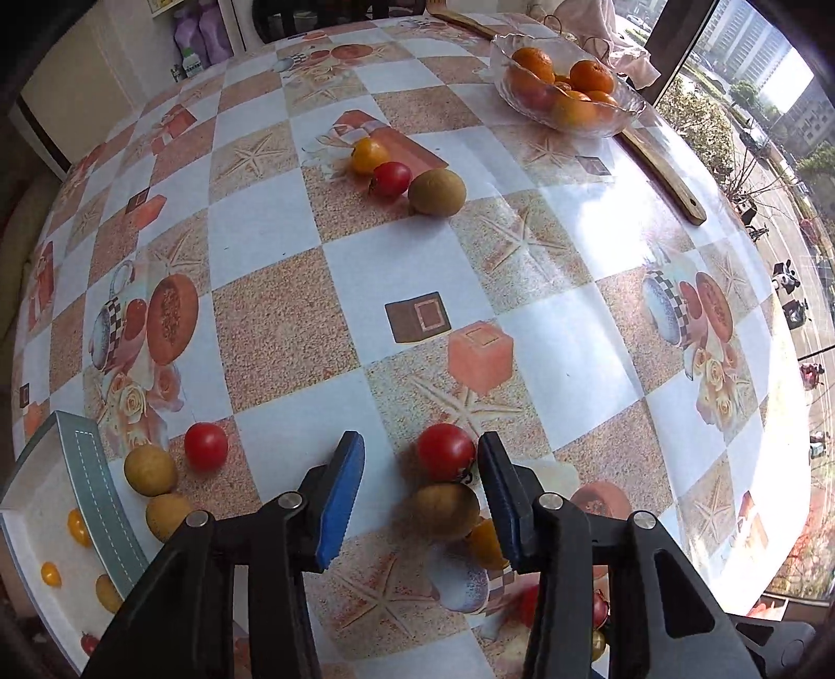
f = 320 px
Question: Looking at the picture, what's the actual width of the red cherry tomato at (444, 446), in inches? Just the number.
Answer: 0.8

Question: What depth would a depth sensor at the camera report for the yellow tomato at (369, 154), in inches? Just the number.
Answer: 5.7

